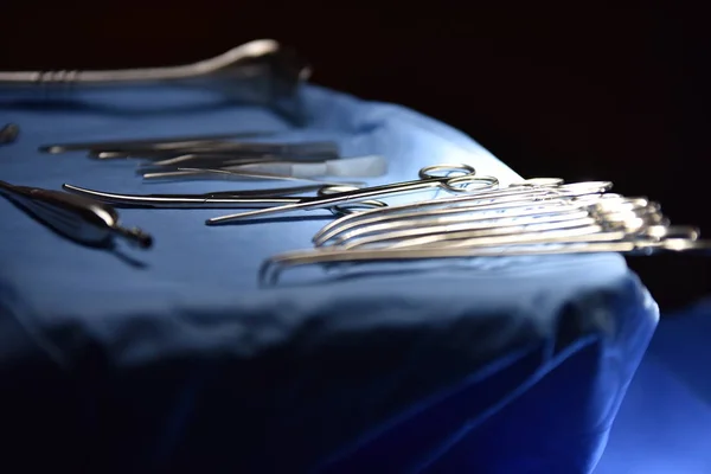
Can you estimate how long the surgical scissors at (385, 190) is? Answer in meters. Reply in plain English.

The longest side of the surgical scissors at (385, 190) is approximately 0.180 m.

I'd like the real length of the surgical clamp at (225, 198), please. Answer in meters. Reply in plain English.

The longest measurement of the surgical clamp at (225, 198) is around 0.194 m.

Tell me which of the surgical instrument at (480, 251) and the surgical scissors at (385, 190) sits nearer to the lens. Reply in plain English.

Looking at the surgical instrument at (480, 251) and the surgical scissors at (385, 190), what sits nearer the lens is the surgical instrument.

Please tell me how long the surgical instrument at (480, 251) is. Answer in meters. Reply in plain English.

At its longest, the surgical instrument at (480, 251) measures roughly 0.232 m.

What distance separates the surgical clamp at (225, 198) from the camera? Answer in meters. Reply in plain English.

The surgical clamp at (225, 198) lies at roughly 0.710 m from the camera.

